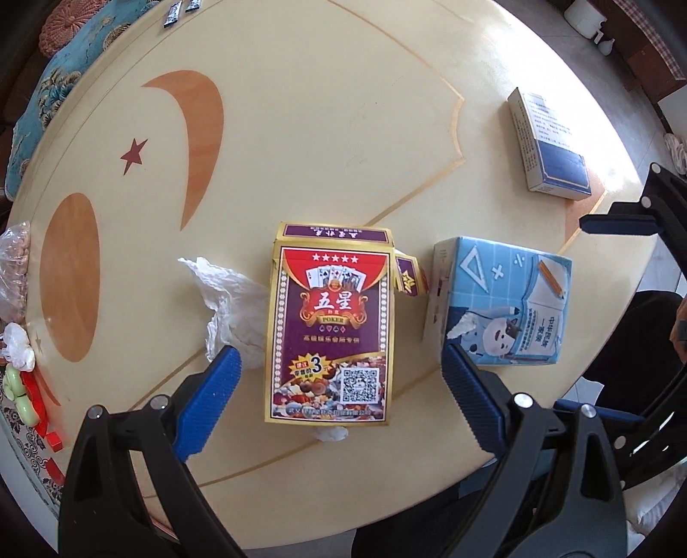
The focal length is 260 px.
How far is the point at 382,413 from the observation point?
0.364ft

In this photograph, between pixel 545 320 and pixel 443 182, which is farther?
pixel 443 182

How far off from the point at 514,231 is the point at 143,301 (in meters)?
0.285

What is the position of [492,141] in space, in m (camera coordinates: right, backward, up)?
(0.111, -0.155, 0.100)

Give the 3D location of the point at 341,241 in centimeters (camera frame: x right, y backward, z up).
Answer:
(-0.1, -13.0, 1.7)

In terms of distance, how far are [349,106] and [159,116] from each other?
176 millimetres

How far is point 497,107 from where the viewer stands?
0.154 m

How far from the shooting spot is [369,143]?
0.521ft

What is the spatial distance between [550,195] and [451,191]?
0.302ft

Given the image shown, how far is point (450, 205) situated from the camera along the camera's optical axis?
15.7 cm

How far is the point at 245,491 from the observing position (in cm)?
16.6

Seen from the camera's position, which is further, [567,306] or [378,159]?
[378,159]

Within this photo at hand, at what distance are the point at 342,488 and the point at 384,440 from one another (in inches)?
2.45

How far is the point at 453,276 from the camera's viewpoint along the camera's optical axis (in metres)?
0.117

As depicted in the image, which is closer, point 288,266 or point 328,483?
point 288,266

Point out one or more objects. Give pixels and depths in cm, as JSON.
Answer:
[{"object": "crumpled white tissue", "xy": [232, 308], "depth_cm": 15.1}, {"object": "cream table", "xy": [326, 128], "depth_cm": 16.0}, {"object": "small tissue wad", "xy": [331, 433], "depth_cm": 13.8}]

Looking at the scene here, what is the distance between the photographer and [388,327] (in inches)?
4.77

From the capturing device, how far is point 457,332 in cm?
11.5
